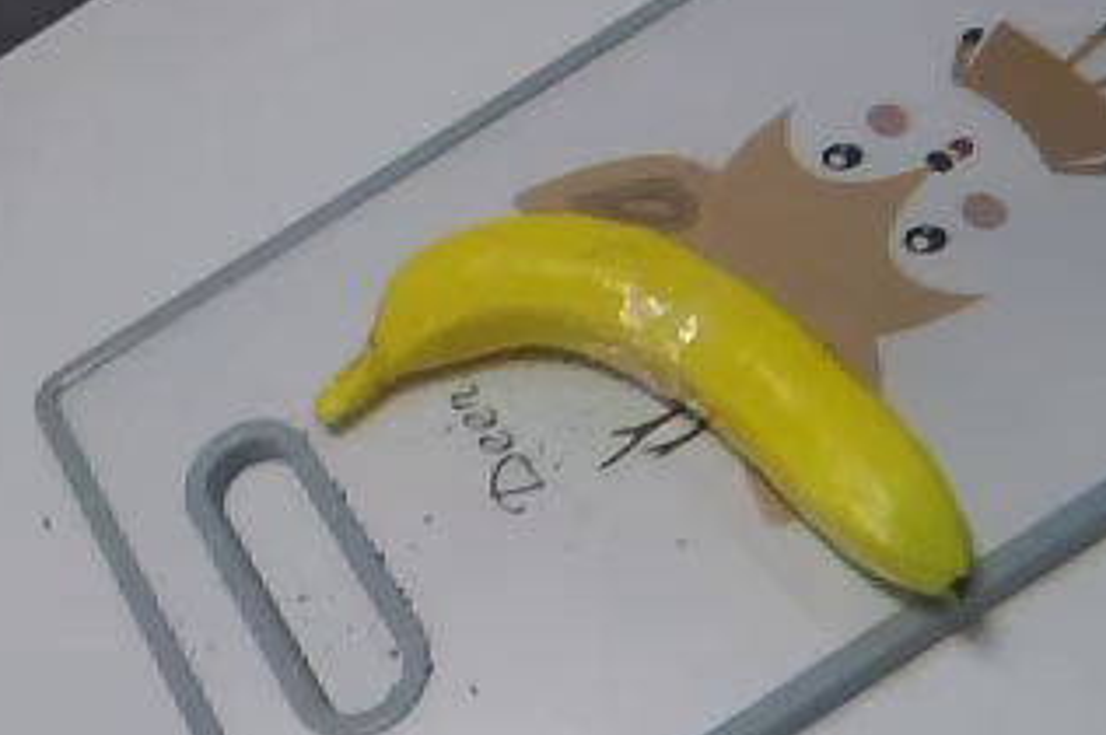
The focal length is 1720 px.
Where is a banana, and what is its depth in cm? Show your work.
Pixel: (610, 295)
Opposite edges: (384, 298), (933, 455)
Span in the image = √((933 − 384)² + (455 − 298)²) = 571 px
True span ≈ 16.2 cm
Distance = focal length × true span ÷ span in the image = 1720 × 16.2 ÷ 571 = 48.8 cm
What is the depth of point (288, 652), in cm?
48.0
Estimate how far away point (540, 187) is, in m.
0.534
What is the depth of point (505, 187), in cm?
53.8
